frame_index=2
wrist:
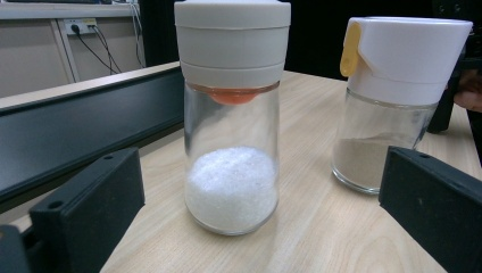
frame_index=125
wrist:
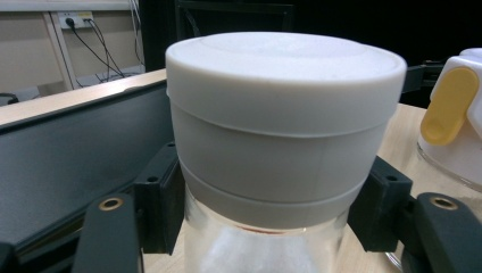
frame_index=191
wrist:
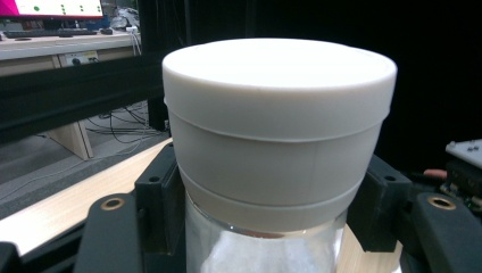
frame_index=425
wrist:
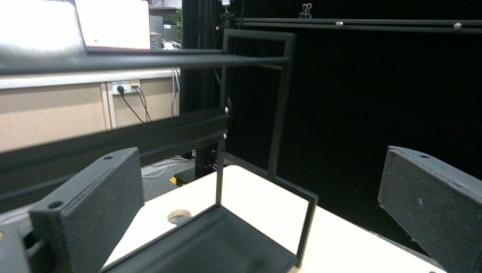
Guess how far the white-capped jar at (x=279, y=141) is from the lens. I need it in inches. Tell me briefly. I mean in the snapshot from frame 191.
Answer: Estimated at 2.0 inches.
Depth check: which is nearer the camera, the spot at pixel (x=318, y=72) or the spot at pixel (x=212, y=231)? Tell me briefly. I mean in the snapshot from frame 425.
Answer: The spot at pixel (x=212, y=231), by the look of it.
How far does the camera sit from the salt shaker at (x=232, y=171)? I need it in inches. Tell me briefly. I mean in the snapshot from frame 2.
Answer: Approximately 5.1 inches.
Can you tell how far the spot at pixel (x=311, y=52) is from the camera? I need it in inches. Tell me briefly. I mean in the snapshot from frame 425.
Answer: Its depth is about 41.0 inches.
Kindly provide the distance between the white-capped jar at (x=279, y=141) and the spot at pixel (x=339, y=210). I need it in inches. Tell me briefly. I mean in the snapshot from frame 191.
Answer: Somewhere around 1.3 inches.
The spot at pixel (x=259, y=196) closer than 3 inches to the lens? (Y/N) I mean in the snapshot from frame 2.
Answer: N.
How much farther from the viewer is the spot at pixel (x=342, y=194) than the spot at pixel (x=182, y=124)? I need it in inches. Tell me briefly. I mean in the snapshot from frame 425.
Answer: Looks like 26.5 inches.
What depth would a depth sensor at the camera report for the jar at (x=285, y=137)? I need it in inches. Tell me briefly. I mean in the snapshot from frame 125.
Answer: It's 2.0 inches away.
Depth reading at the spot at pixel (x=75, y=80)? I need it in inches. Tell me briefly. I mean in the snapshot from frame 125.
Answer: 54.7 inches.
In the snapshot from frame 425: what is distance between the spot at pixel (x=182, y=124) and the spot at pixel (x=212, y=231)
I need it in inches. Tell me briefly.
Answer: Close to 8.2 inches.
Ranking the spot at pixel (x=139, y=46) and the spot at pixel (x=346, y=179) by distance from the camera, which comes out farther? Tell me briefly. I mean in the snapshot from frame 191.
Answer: The spot at pixel (x=139, y=46) is farther.
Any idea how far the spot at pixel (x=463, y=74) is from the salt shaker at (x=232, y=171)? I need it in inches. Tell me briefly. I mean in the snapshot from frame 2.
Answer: roughly 11.0 inches
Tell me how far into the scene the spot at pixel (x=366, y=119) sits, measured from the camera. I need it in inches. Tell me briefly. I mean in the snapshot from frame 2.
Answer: Its depth is about 6.4 inches.
